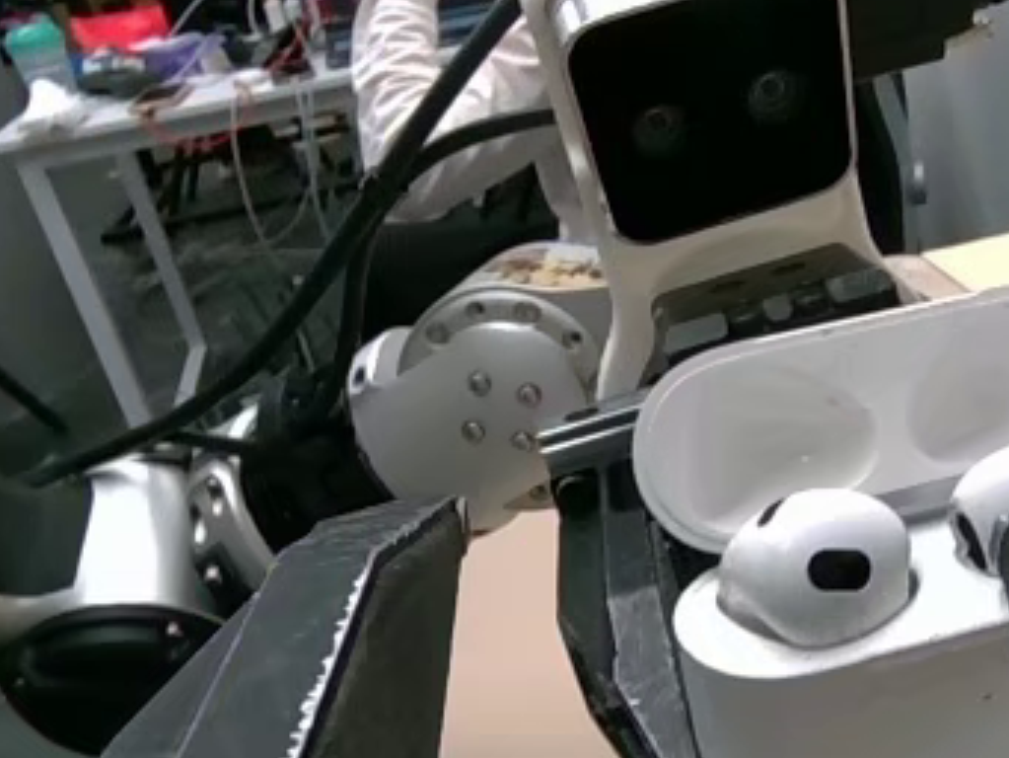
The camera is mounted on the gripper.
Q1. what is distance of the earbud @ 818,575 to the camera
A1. Depth: 11 centimeters.

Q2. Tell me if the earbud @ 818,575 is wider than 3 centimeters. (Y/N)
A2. N

